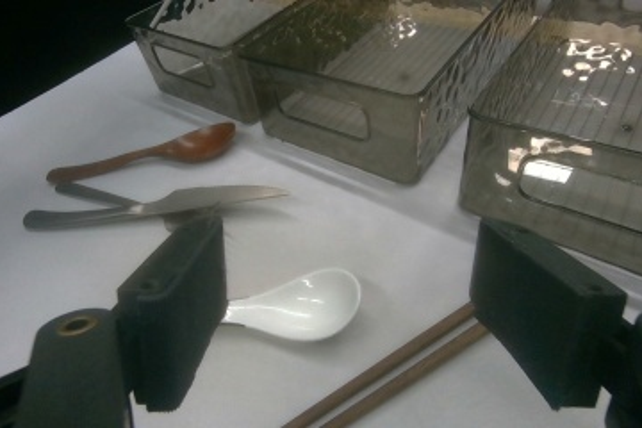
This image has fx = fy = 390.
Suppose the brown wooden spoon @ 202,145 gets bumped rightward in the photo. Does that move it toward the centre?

yes

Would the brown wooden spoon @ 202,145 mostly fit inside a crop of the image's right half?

no

